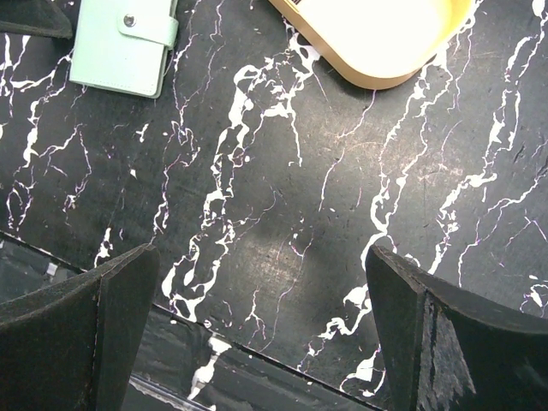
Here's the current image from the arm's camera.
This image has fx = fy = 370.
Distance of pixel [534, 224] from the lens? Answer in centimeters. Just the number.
27.8
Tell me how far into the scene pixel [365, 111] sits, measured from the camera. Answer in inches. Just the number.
11.4
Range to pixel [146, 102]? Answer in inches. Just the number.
12.2
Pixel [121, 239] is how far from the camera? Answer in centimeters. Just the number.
32.0
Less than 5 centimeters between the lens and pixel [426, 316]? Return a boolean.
False
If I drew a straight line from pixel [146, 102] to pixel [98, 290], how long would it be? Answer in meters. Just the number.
0.245
